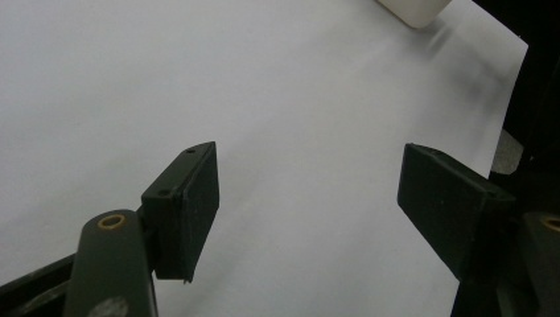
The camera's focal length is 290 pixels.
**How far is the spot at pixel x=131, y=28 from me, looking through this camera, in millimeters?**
206 mm

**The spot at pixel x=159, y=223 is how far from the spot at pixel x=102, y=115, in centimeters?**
13.2 cm

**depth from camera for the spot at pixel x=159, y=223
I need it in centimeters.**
6.9 cm

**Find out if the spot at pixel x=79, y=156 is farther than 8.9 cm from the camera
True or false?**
true

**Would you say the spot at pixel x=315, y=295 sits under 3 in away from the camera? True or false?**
false

